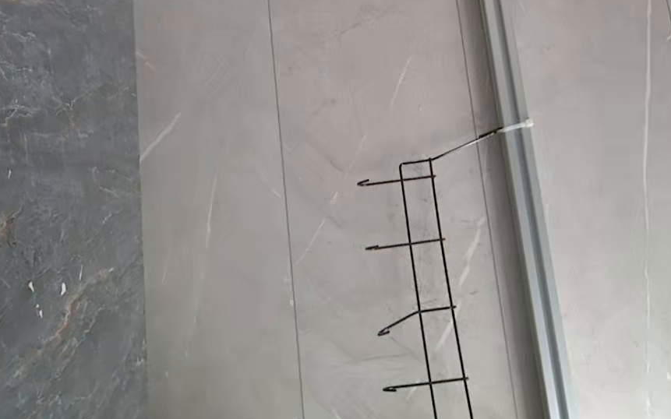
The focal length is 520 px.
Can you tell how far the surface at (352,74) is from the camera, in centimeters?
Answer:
About 70.0 centimeters.
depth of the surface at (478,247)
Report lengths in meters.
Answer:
About 0.674 meters.
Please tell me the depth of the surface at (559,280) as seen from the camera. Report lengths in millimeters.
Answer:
About 669 millimeters.
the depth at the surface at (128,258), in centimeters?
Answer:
About 58.7 centimeters.
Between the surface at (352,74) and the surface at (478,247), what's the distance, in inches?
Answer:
About 10.3 inches.
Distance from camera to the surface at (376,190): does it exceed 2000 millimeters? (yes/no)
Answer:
No.
